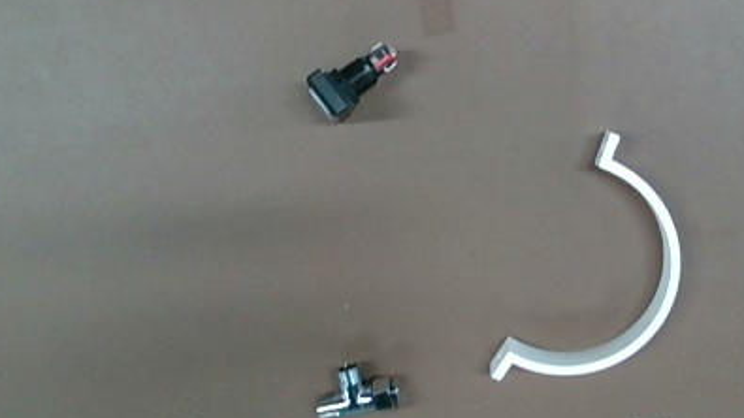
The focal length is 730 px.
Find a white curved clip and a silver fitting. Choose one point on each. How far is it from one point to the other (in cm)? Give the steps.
White curved clip: pixel (517, 353), depth ≈ 52.5 cm
Silver fitting: pixel (360, 396), depth ≈ 53.5 cm
Difference in the image plane ≈ 11.9 cm
Depth difference = 53.5 - 52.5 = 1.0 cm
Straight-line distance = √(difference in the image plane² + depth difference²) = √(11.9² + 1.0²) = 11.9 cm
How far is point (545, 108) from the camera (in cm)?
52.5
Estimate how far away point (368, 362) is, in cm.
54.5
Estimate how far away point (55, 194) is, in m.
0.545
